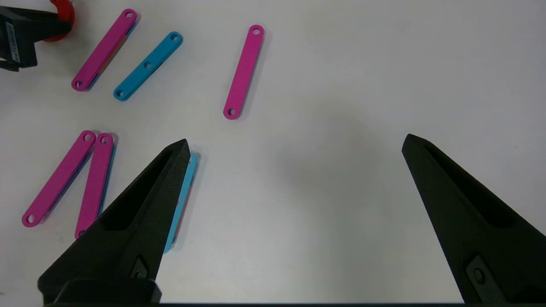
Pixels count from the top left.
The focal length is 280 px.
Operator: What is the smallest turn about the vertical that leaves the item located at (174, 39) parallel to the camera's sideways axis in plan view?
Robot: approximately 51°
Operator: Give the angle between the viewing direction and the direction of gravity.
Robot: approximately 12°
